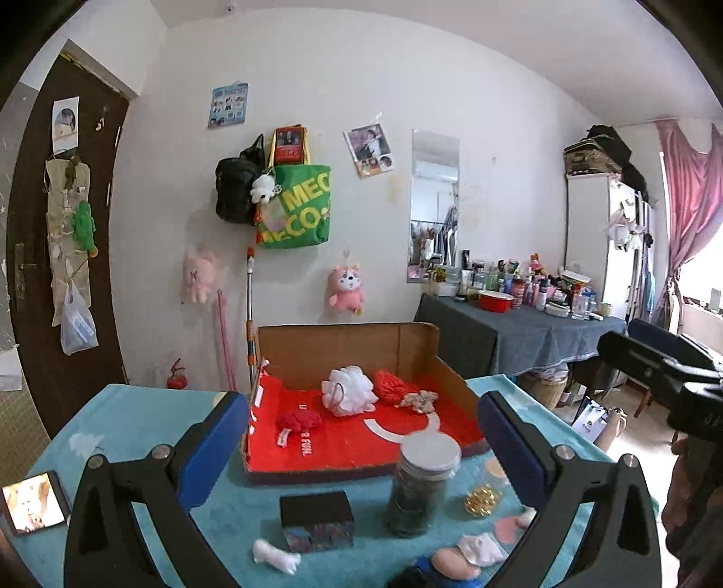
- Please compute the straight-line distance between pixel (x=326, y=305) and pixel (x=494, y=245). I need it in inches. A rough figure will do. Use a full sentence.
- Pixel (x=326, y=305) and pixel (x=494, y=245) are 43in apart.
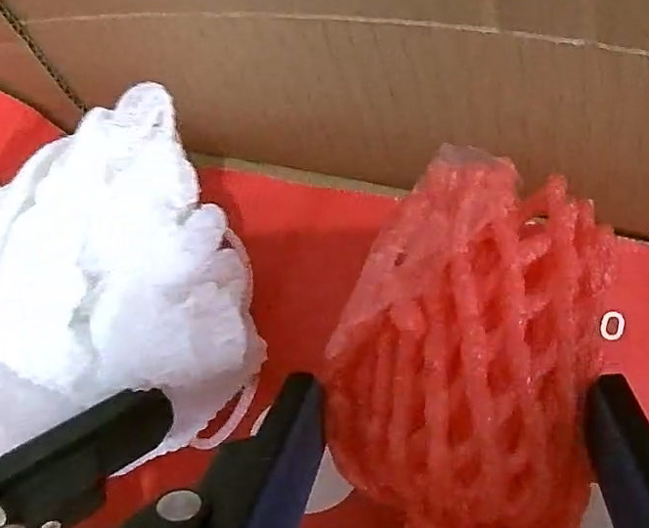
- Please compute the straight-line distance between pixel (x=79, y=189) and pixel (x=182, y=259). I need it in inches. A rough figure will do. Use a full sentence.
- Pixel (x=79, y=189) and pixel (x=182, y=259) are 1in apart.
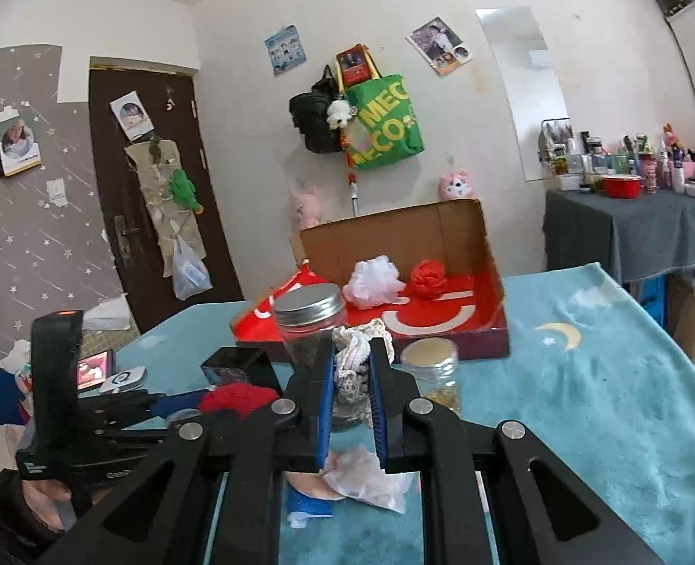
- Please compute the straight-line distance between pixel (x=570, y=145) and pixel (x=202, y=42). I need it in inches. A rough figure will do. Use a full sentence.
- Pixel (x=570, y=145) and pixel (x=202, y=42) are 91in apart.
